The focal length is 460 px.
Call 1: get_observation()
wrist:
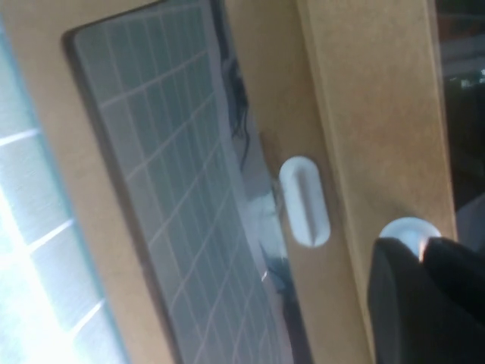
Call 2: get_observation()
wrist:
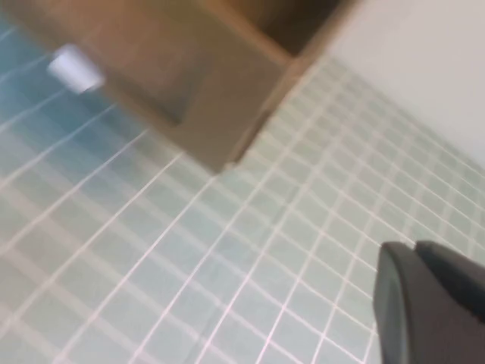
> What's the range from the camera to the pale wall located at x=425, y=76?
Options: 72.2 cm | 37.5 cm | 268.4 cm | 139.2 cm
72.2 cm
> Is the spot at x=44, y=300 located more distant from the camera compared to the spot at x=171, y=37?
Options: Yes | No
Yes
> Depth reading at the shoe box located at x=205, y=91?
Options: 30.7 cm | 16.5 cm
30.7 cm
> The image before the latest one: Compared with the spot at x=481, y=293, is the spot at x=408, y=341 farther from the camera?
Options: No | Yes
No
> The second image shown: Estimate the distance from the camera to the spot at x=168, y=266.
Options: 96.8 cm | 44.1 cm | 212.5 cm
44.1 cm
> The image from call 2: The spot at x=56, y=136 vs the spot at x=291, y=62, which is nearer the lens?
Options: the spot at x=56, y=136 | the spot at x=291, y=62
the spot at x=291, y=62
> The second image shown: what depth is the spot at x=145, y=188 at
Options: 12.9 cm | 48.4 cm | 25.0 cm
48.4 cm
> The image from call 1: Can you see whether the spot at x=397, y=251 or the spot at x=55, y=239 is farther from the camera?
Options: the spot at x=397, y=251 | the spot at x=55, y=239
the spot at x=55, y=239
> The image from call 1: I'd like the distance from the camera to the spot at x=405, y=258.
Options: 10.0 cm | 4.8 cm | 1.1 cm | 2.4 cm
10.0 cm
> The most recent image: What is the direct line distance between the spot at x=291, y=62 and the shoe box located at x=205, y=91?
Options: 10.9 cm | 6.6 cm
6.6 cm
